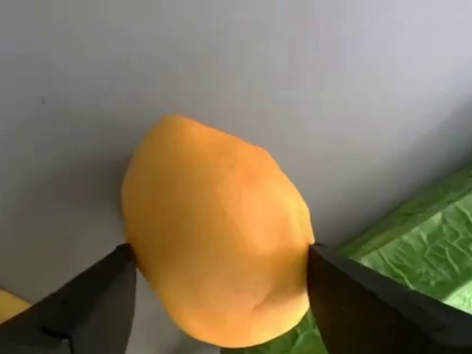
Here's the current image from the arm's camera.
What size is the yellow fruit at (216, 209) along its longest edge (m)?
0.066 m
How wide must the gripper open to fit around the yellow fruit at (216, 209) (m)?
0.046 m
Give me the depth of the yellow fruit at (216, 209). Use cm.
8.8 cm
